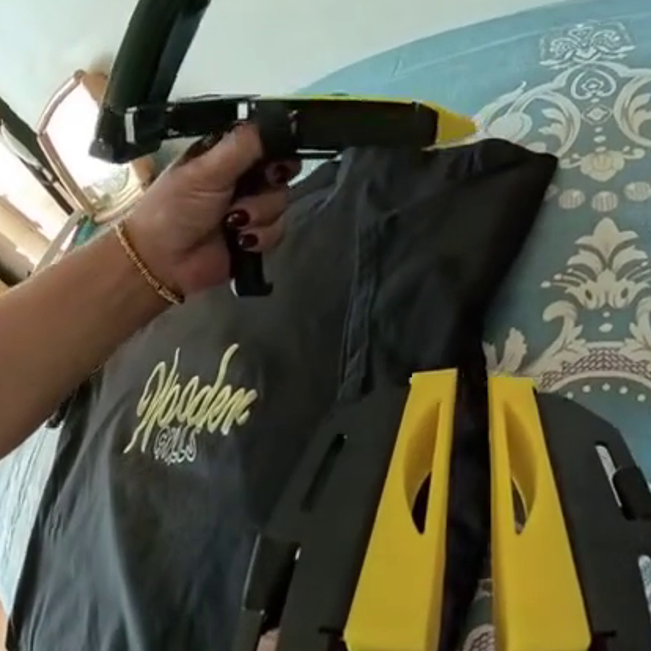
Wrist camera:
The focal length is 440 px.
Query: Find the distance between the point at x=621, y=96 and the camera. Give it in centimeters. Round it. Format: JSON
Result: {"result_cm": 33}
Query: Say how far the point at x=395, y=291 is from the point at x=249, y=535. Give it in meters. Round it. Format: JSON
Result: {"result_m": 0.21}
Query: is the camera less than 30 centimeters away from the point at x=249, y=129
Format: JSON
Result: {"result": true}
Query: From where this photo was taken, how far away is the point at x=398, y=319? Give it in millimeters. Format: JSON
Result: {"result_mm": 324}
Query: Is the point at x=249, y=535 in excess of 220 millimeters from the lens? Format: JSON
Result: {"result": true}
